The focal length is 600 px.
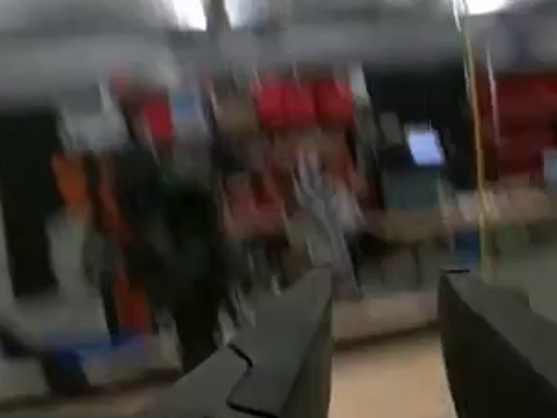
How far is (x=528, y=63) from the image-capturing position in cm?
385.7

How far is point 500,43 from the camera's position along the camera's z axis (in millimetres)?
3832

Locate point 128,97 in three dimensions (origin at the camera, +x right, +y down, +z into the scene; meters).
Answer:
(-0.846, -0.639, 3.473)

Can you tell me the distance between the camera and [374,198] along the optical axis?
2468 millimetres

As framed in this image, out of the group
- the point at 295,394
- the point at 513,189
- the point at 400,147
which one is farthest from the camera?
the point at 513,189

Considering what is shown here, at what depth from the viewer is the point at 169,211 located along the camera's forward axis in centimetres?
59.8

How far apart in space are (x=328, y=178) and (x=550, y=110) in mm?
2274

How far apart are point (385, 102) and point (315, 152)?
63.70 inches

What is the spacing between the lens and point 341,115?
2433 millimetres

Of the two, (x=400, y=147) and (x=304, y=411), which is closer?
(x=304, y=411)

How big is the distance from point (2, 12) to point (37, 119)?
0.650m

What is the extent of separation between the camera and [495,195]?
2.667 m

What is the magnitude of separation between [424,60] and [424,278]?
5.707 feet

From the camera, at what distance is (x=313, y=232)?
2.413 m

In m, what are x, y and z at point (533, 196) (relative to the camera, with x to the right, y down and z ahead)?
(1.129, -0.053, 2.572)

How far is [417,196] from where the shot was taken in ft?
7.920

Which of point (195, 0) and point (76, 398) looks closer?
point (76, 398)

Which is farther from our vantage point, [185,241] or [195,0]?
[195,0]

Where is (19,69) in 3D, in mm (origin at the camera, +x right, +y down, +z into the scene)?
(-1551, -844, 3706)

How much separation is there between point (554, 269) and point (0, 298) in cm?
368.6

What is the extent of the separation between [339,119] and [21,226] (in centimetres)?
235.9

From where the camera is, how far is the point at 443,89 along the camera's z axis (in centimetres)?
388.1

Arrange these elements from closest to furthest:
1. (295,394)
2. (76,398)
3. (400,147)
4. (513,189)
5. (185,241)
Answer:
(295,394) → (185,241) → (76,398) → (400,147) → (513,189)
